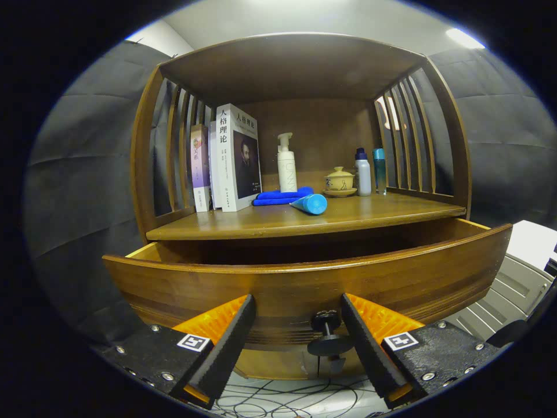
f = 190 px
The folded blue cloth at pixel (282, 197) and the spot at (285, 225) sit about 7.6 inches from each other.
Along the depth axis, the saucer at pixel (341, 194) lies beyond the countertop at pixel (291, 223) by 7.6 inches.
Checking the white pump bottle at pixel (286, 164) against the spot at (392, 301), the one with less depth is the spot at (392, 301).
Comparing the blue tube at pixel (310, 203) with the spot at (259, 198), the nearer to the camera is the blue tube at pixel (310, 203).
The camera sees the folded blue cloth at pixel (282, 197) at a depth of 16.9 inches.
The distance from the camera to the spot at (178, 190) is 14.7 inches.
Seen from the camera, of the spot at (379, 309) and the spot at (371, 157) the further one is the spot at (371, 157).
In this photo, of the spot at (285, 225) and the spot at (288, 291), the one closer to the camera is the spot at (288, 291).
